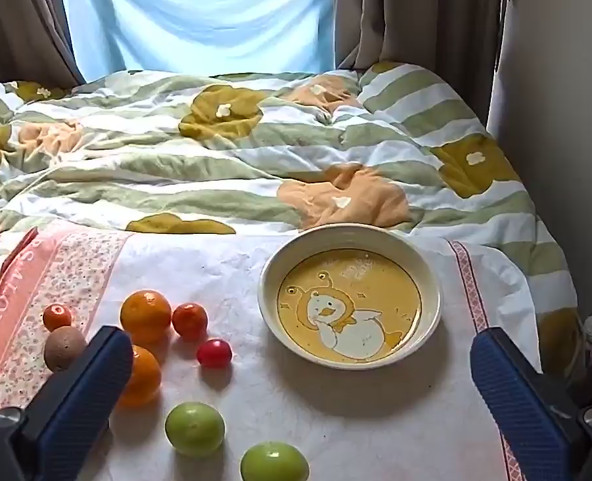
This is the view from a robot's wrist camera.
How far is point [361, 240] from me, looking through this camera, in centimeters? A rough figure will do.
49 cm
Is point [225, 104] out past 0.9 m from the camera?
yes
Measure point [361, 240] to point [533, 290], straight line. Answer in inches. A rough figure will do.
15 in
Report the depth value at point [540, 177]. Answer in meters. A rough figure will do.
1.06 m
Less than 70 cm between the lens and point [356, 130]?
no
